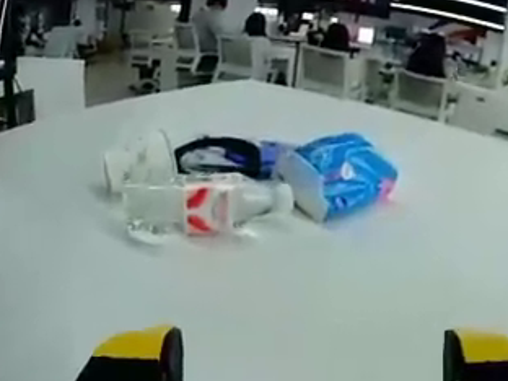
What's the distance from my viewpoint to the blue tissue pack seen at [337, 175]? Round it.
17 in.
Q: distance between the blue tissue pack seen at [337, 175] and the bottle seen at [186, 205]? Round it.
7 in.
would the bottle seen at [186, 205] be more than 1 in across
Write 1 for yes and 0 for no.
1
